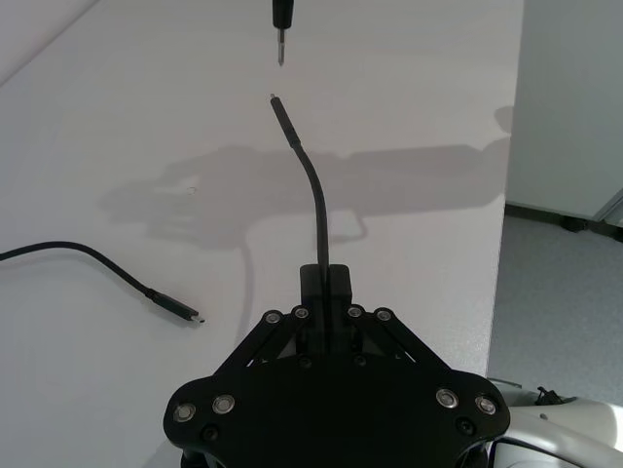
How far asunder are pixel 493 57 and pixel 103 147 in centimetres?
43.4

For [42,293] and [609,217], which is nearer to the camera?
[42,293]

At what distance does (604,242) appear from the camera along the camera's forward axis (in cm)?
174.9

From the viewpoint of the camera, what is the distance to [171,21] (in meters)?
0.494

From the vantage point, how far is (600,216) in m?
1.635

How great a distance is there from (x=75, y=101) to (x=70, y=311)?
0.242 m

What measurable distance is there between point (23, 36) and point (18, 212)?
11.49 inches

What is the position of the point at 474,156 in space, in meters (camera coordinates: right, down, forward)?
(0.150, -0.072, 0.349)

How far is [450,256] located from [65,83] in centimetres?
42.3

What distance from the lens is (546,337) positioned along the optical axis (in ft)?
4.591

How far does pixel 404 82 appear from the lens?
1.375 feet

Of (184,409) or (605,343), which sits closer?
(184,409)

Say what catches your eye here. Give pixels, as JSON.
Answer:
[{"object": "cable", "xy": [316, 186]}]

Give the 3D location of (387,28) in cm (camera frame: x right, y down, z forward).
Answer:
(10.0, -26.6, 49.0)

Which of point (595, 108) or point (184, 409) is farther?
point (595, 108)

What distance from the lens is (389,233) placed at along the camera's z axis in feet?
0.970

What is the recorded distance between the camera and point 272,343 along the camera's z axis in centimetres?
13.9

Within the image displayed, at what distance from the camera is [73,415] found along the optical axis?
0.683 feet
